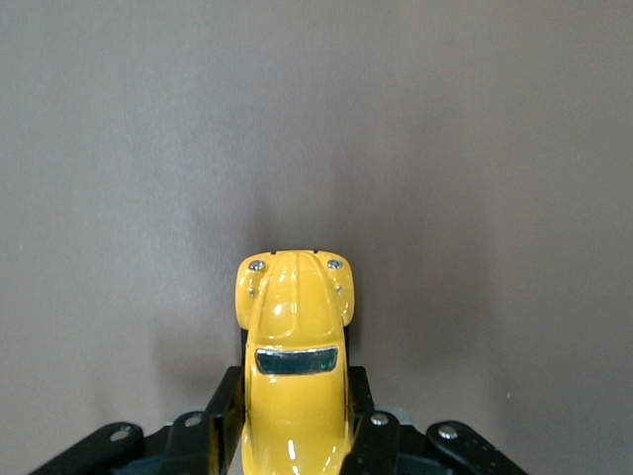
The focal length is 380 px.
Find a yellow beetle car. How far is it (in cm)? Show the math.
Position in the image: (293, 294)
Edges: (244, 362), (346, 362)
Size in the image = 346 - 244 = 102 px
Actual size ≈ 3.7 cm
Depth = focal length · actual size / size in the image = 380 · 3.7 / 102 = 13.8 cm
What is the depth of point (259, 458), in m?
0.132
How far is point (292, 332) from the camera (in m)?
0.137
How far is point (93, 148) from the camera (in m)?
0.155
